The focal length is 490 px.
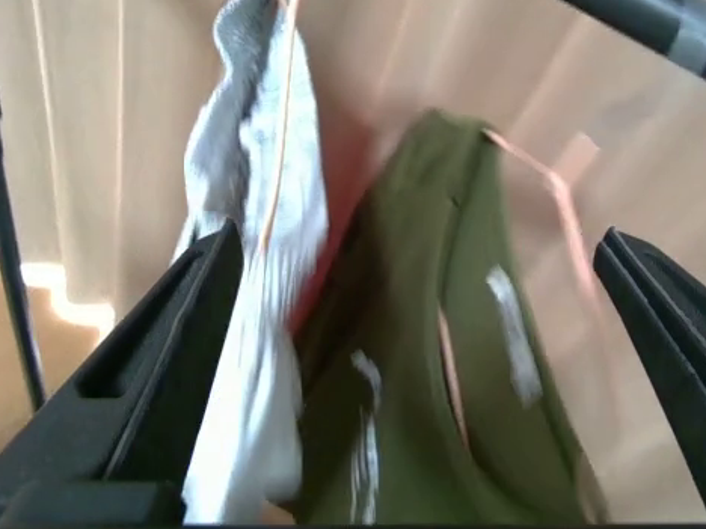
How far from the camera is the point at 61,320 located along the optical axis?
110.8 cm

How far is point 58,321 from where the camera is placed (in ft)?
3.64

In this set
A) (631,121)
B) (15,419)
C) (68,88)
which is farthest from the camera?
(15,419)

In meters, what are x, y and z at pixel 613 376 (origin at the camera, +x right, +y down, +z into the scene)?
(0.330, 0.142, 0.598)

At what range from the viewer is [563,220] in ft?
1.70

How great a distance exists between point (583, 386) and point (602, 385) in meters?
0.03

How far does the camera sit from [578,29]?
0.41 m

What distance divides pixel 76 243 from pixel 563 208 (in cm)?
84.3

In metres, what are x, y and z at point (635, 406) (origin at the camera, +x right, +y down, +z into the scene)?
(0.363, 0.182, 0.603)

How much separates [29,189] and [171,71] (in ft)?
1.37

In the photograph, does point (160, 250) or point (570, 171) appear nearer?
point (570, 171)

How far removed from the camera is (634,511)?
2.354ft

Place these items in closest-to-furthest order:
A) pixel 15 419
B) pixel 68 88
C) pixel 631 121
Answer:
pixel 631 121
pixel 68 88
pixel 15 419

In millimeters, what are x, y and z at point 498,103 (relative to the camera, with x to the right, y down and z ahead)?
(146, -162, 482)

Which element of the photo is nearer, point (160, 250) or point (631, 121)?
point (631, 121)

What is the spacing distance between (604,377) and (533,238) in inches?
8.58

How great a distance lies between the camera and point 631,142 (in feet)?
1.44

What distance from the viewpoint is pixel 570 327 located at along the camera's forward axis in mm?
588

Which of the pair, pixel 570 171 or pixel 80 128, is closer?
pixel 570 171

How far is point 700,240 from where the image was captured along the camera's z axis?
1.488 feet

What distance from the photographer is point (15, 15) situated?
614 millimetres

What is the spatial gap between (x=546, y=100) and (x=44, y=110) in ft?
2.21

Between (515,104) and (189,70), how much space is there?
1.143 ft
